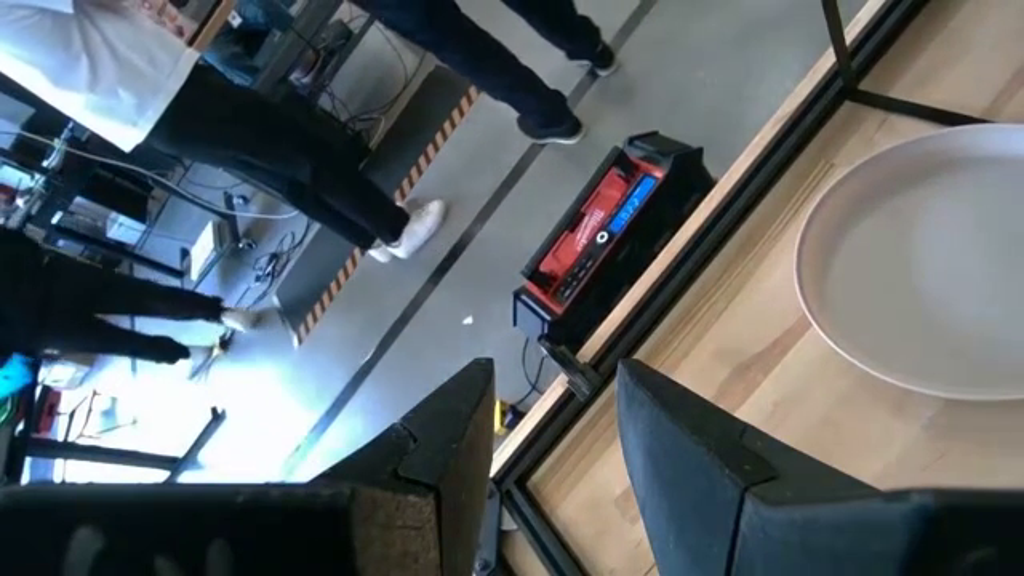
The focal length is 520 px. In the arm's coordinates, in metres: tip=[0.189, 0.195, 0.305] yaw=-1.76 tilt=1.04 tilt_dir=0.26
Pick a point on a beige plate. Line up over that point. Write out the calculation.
Beige plate: pixel (912, 234)
Going straight down, the gripper lands at: (828, 525)
Error right in the picture ≈ 0.104 m
Error up in the picture ≈ 0.180 m
Picture right, in the arm's axes = (cos(yaw), sin(yaw)) = (cos(-1.76), sin(-1.76)) = (-0.188, -0.982)
Picture up, in the arm's axes = (-sin(yaw), cos(yaw)) = (0.982, -0.188)
Move = error right × picture right + error up × picture up = 0.104 × (-0.188, -0.982) + 0.180 × (0.982, -0.188) = (0.157, -0.136) m
Goal = tip + move = (0.189, 0.195) + (0.157, -0.136) = (0.346, 0.059) m
Length of the move = √(0.157² + (-0.136)²) = 0.208 m
Lined up already (within 0.02 m)? 0.208 ≥ 0.02, so no
